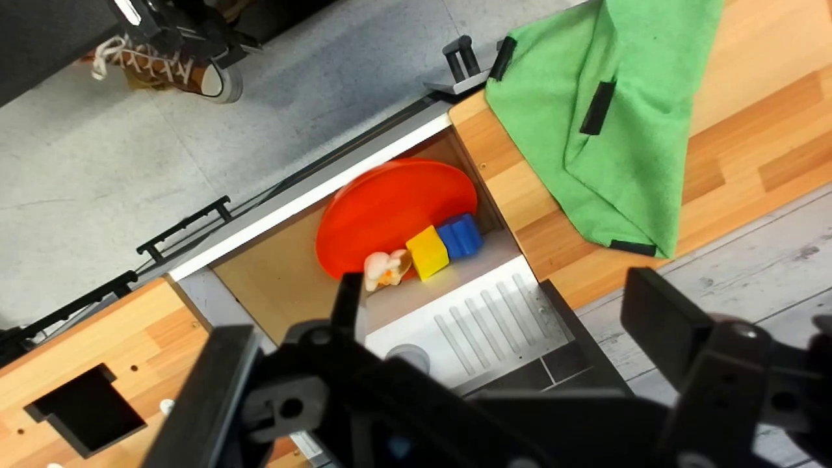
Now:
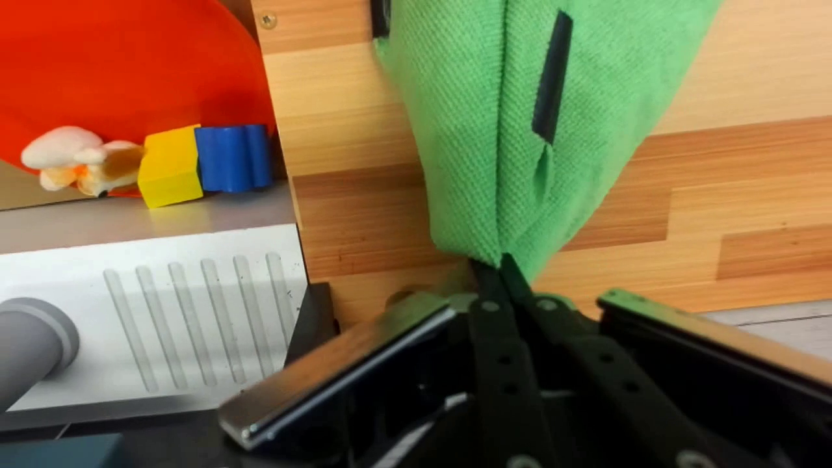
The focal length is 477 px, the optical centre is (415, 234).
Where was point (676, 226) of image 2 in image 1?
[728, 174]
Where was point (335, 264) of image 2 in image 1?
[549, 267]
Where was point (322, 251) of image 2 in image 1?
[540, 263]
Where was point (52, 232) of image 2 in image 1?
[389, 310]
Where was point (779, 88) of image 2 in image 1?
[750, 84]
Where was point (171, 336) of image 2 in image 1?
[474, 339]
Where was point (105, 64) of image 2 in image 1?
[386, 215]
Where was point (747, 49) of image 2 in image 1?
[724, 75]
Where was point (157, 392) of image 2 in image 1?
[475, 374]
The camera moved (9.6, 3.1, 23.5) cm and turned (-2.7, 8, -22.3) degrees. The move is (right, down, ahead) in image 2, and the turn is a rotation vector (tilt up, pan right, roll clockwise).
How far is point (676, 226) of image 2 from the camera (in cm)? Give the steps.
Same point in image 1: (728, 174)
Lens distortion: small
Without the rotation = (728, 174) rotated by (2.7, -8, 22.3) degrees = (645, 259)
Disparity in y = 259 - 226 = 33 px
Pixels from centre = 259 - 234 = 25 px
Depth = (focal length · move down - pixels from centre · move ahead) / disparity = (477 · 3.1 - 25 · 23.5) / 33 = (1478.7 - 587.5) / 33 = 891.2 / 33 = 27.0 cm
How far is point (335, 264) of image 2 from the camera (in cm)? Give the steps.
Same point in image 1: (549, 267)
Lens distortion: small
Without the rotation = (549, 267) rotated by (2.7, -8, 22.3) degrees = (463, 279)
Disparity in x = 463 - 335 = 128 px
Pixels from centre = 463 - 415 = 48 px
Depth = (focal length · move right - pixels from centre · move ahead) / disparity = (477 · 9.6 - 48 · 23.5) / 128 = (4579.2 - 1128) / 128 = 3451.2 / 128 = 27.0 cm
